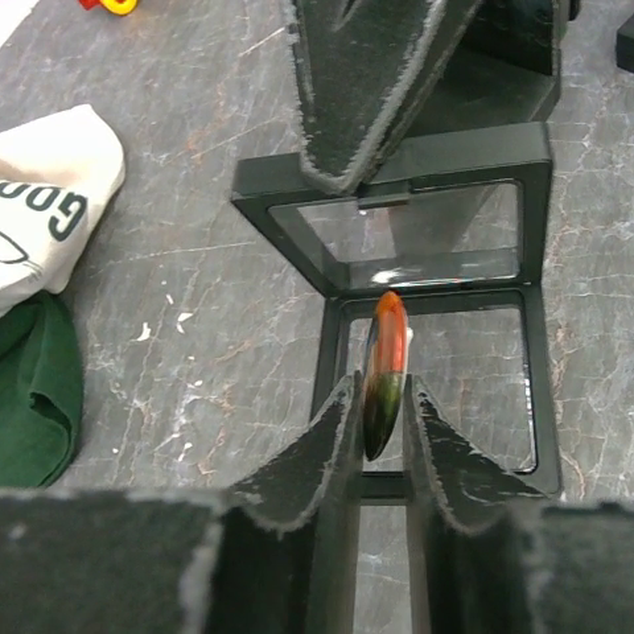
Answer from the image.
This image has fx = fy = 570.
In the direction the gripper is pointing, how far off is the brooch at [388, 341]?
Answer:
0.6 centimeters.
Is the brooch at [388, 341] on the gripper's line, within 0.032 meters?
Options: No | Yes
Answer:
Yes
